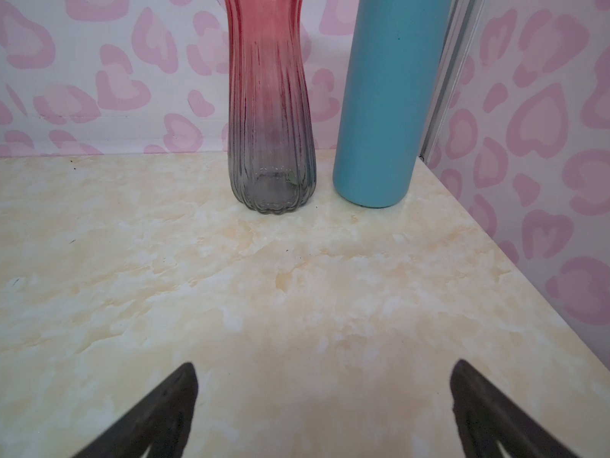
- Quick check: how far is the surface at <521, 144> from the pink vase located at <272, 118> in centimetres?
- Approx. 30.5 cm
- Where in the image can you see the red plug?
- No red plug in view
